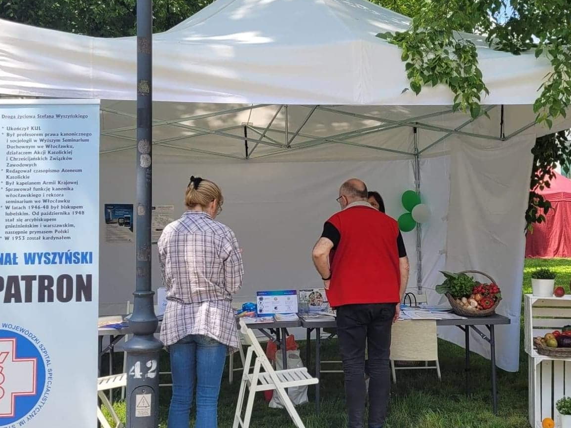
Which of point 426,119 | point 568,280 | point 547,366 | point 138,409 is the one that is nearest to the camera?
point 138,409

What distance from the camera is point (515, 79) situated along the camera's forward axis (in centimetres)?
331

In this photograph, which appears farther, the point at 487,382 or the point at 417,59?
the point at 487,382

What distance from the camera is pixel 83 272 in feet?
8.92

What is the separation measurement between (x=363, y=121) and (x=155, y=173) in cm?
225

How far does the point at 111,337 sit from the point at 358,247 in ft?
6.65

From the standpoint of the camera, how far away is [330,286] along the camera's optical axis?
3359 millimetres

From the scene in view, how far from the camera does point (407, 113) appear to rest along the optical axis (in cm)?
559

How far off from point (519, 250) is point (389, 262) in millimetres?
1812

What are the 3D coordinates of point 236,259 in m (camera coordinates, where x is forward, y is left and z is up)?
(2.87, 0.24, -0.22)

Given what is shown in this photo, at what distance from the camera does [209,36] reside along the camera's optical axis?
12.1 feet

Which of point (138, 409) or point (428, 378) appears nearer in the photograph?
point (138, 409)

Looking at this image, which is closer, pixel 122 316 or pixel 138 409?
pixel 138 409

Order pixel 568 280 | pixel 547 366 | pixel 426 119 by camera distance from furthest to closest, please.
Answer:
pixel 568 280, pixel 426 119, pixel 547 366

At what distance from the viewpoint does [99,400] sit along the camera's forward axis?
168 inches

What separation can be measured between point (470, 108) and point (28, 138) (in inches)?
87.4

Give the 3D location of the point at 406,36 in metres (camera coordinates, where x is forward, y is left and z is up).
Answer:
(3.32, -0.68, 0.99)

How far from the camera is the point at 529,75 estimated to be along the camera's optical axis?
10.8 ft

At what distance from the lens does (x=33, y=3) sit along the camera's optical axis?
7441 millimetres

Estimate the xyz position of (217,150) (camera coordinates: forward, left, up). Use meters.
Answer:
(6.33, 0.72, 0.67)

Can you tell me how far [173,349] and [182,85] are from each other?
1.37 meters

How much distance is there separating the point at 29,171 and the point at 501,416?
325 centimetres

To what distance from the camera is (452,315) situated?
159 inches
